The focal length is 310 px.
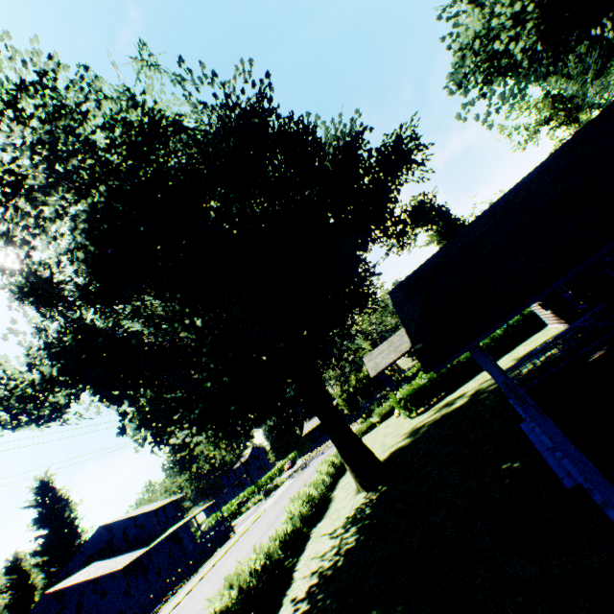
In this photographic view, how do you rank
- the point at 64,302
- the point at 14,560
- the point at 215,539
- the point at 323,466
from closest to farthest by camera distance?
the point at 64,302, the point at 323,466, the point at 215,539, the point at 14,560

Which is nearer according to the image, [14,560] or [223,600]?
[223,600]

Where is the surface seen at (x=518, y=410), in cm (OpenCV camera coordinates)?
(759, 370, 1101)

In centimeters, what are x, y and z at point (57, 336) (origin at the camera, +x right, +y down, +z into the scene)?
(-801, 94, 984)

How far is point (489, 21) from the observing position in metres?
14.1

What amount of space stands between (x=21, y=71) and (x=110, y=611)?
41.0m

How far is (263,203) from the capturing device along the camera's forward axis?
1612cm

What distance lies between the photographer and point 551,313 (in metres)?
18.2

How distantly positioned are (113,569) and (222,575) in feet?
55.1

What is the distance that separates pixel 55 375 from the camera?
1230 cm

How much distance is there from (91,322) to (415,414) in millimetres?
23219

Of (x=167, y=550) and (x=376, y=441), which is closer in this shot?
(x=376, y=441)

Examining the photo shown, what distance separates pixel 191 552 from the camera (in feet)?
111

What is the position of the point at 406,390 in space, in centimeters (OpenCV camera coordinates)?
(809, 684, 2502)

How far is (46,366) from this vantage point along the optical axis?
38.4 ft

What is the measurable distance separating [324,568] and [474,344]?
10.9 m

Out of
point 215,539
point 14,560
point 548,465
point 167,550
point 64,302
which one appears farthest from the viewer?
point 14,560

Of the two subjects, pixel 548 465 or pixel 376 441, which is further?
pixel 376 441

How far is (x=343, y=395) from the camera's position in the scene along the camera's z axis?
48.4 meters

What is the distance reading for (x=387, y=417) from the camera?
35469 millimetres

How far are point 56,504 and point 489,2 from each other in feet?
263

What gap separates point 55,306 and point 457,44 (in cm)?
2138

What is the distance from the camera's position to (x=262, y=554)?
1266cm
